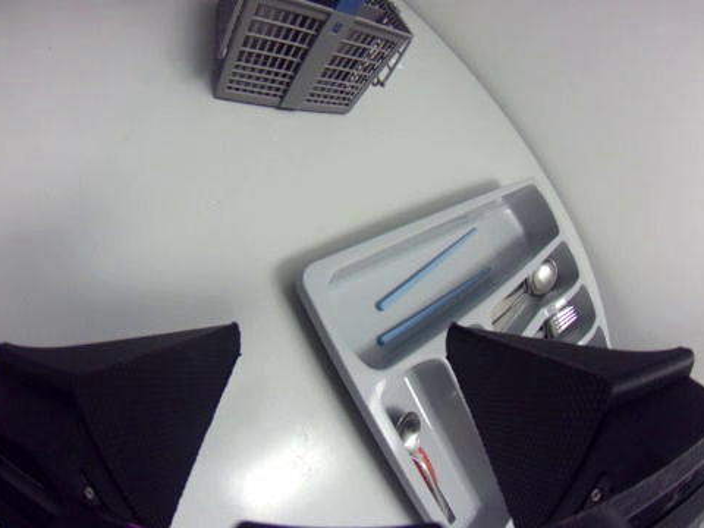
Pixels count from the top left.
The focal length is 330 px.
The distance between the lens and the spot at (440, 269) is 31.4 centimetres.
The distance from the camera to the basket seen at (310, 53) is 22.5 centimetres.
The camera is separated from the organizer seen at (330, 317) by 20.5 centimetres.
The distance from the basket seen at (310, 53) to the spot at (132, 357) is 25.4 centimetres.
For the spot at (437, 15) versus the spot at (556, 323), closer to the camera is the spot at (556, 323).
